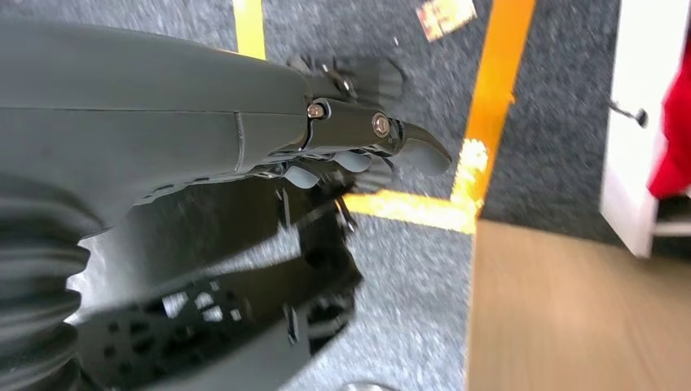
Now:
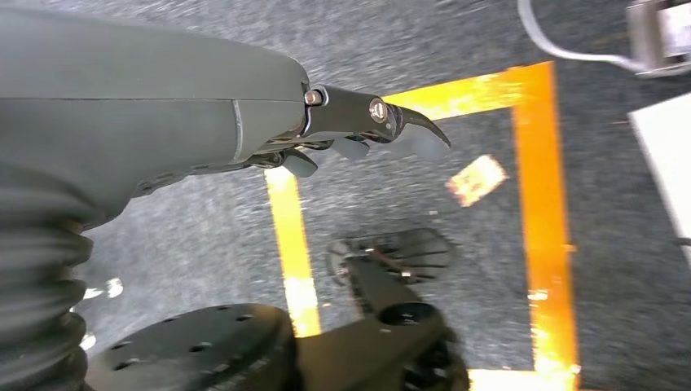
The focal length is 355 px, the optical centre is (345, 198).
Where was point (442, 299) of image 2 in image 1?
hidden
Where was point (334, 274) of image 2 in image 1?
hidden
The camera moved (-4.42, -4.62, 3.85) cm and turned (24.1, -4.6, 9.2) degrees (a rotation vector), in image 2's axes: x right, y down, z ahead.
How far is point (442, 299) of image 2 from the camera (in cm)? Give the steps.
Same point in image 1: hidden, so can't triangulate
Depth by eye ≈ 70.5 cm
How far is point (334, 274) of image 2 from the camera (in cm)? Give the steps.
Same point in image 1: hidden, so can't triangulate
Depth by eye ≈ 79.0 cm
